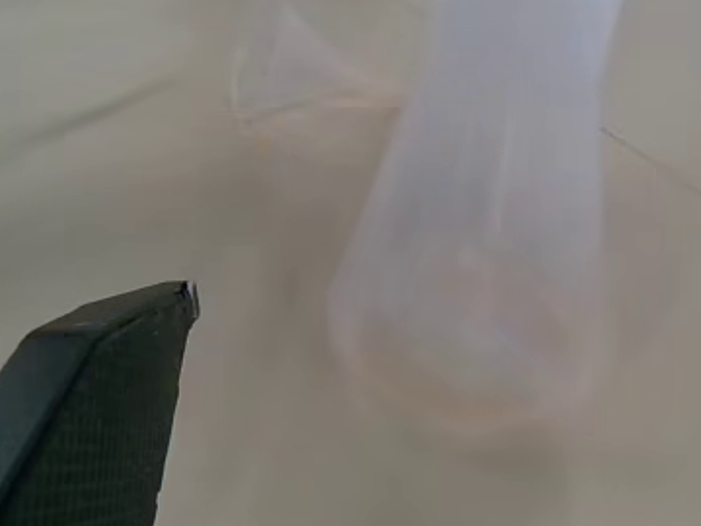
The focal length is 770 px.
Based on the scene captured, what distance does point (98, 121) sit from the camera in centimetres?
34.4

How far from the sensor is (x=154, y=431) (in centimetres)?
8.8

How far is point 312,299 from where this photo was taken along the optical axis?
0.806ft

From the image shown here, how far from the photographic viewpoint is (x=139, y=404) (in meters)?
0.083

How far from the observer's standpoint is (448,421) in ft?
0.697

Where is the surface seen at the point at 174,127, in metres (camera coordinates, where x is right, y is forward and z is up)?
(-0.075, 0.339, 0.058)

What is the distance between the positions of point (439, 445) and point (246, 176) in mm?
145

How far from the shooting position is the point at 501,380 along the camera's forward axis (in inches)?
8.77

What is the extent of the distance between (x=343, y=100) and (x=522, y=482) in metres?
0.205

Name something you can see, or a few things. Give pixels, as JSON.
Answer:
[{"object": "funnel", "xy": [295, 67]}]

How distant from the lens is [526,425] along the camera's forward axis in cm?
21.1

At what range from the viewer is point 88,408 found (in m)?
0.071

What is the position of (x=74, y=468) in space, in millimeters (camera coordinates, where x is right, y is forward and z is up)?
(-23, 68, -18)
